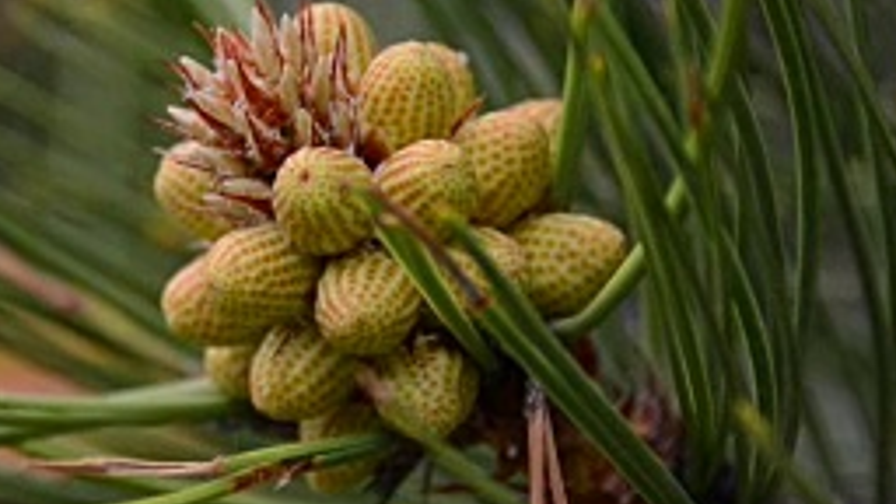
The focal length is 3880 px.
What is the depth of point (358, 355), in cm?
27.1
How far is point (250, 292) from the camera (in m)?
0.271
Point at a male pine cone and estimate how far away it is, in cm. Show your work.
Location: (323, 211)
Edge pixels: (180, 71), (561, 316)
Apparent size = sqrt((561 - 180)**2 + (316 - 71)**2) = 453 px
Physical size ~ 3.2 cm
Depth = focal length * physical size / apparent size = 3880 * 3.2 / 453 = 27.4 cm
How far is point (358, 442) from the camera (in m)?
0.274
